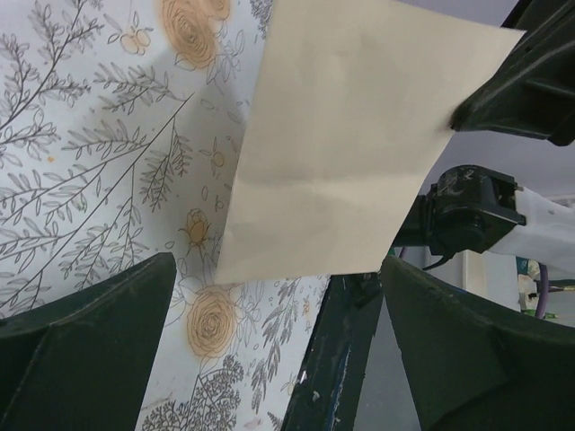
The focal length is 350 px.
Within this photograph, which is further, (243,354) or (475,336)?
(243,354)

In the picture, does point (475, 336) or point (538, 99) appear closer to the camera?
point (475, 336)

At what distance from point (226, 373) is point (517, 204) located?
33.0cm

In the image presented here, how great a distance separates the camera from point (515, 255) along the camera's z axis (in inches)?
14.72

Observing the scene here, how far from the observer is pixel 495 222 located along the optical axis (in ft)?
1.136

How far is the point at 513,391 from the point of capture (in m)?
0.066

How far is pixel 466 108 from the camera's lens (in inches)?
5.63

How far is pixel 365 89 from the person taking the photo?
0.390 ft

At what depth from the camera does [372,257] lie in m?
0.190

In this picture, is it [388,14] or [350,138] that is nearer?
[388,14]

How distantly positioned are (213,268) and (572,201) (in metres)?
0.734

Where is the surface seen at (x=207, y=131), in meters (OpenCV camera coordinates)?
(-0.044, -0.053, 0.213)

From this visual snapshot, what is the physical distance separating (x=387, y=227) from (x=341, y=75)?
0.090 meters

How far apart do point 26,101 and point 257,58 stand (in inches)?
6.72

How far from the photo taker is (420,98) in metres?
0.132

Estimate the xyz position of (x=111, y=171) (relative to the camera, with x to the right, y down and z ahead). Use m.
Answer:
(-0.076, -0.021, 0.159)

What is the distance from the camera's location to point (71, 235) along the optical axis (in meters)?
0.142

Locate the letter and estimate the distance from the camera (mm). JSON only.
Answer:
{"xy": [359, 144], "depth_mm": 136}
